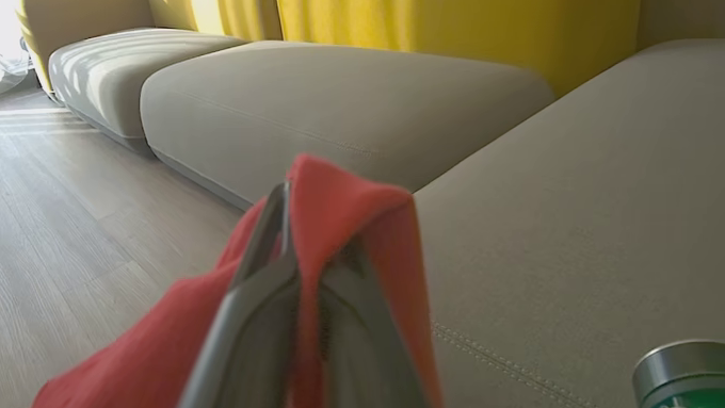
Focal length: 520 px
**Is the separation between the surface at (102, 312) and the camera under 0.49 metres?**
no

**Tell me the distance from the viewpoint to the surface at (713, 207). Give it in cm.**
around 57.7 centimetres

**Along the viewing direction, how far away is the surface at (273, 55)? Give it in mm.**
around 1479 millimetres

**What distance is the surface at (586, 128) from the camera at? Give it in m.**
around 0.788 metres

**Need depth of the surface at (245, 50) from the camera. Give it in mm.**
around 1608 millimetres

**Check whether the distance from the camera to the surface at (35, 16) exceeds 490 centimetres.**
no

